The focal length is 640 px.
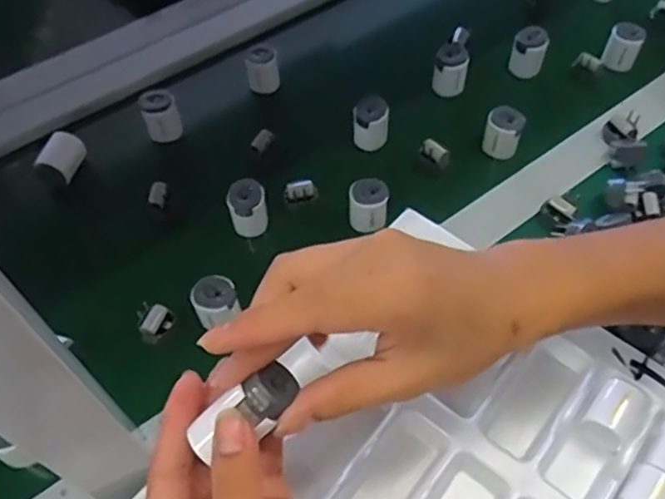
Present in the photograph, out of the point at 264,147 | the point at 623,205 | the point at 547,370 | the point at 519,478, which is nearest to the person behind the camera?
the point at 519,478

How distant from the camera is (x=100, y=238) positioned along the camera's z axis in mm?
573

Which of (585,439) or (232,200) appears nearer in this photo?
(585,439)

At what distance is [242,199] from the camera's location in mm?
502

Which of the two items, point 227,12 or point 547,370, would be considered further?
point 227,12

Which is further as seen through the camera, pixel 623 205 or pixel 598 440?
pixel 623 205

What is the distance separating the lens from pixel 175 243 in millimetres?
569

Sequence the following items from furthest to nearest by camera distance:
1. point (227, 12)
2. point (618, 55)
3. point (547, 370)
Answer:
point (227, 12) → point (618, 55) → point (547, 370)

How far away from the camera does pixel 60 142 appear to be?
0.550 meters

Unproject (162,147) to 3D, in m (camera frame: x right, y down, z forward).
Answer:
(-0.153, -0.092, 0.582)

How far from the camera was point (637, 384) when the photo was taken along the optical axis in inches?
16.65

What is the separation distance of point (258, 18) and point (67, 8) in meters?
0.328

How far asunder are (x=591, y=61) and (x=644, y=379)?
0.325m

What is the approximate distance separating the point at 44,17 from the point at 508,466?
883mm

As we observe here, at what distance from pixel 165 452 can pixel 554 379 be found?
0.279m

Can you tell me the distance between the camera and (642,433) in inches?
16.01

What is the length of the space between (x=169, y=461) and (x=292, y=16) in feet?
2.138

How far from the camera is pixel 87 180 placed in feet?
1.905

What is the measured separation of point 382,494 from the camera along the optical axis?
1.363 feet

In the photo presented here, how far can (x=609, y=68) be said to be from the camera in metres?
0.631

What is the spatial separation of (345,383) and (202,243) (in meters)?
0.300

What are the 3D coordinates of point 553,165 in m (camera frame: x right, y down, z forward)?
(0.194, -0.074, 0.556)

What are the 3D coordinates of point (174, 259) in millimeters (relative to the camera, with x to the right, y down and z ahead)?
(-137, 9, 565)
